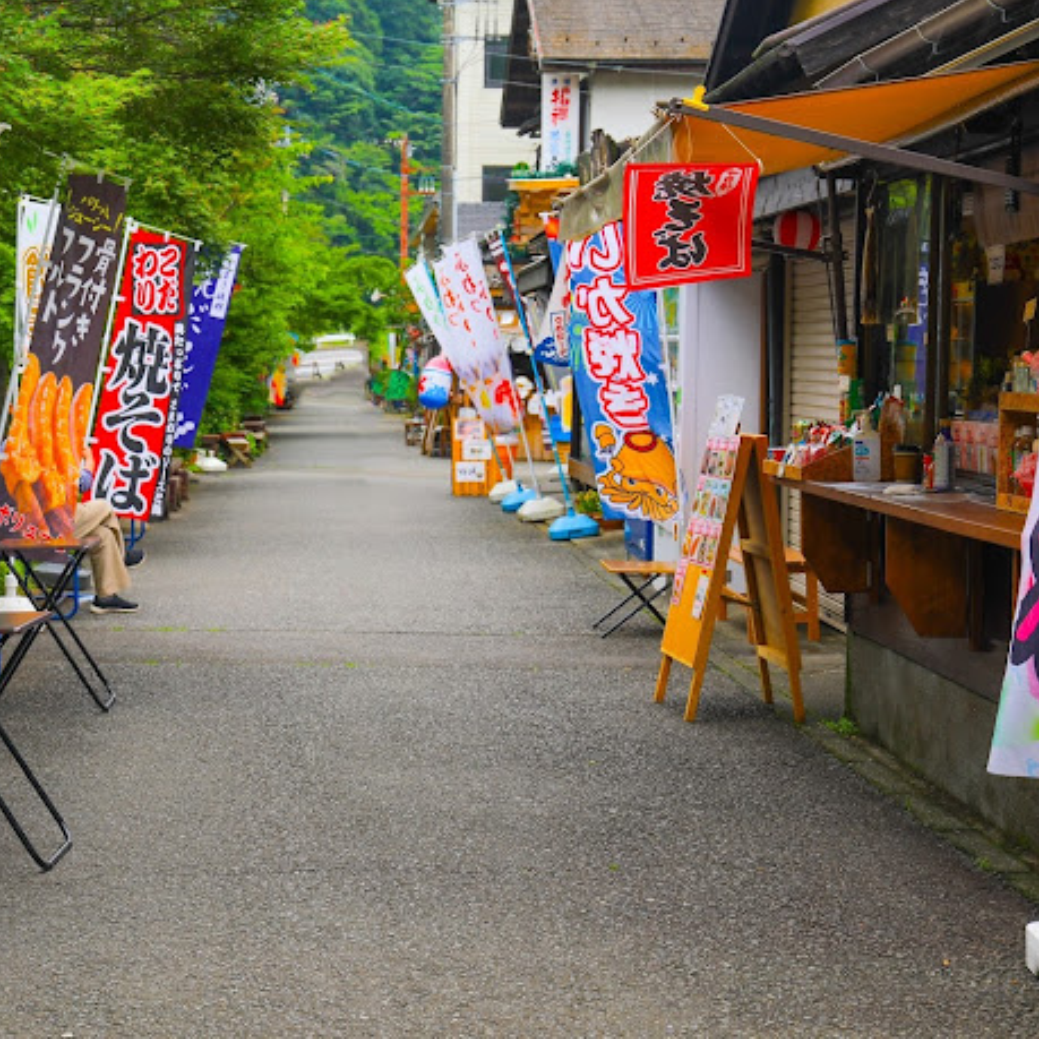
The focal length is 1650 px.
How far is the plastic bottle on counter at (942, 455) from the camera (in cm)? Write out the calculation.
Edge pixels: (942, 429), (942, 491)
True size ≈ 28.1 cm
Size in the image = 491 − 429 = 62 px
Depth = focal length × true size / size in the image = 1650 × 28.1 / 62 = 747.8 cm
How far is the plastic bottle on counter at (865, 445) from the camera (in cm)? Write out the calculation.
Edge pixels: (866, 409), (866, 482)
True size ≈ 35.2 cm
Size in the image = 482 − 409 = 73 px
Depth = focal length × true size / size in the image = 1650 × 35.2 / 73 = 795.6 cm
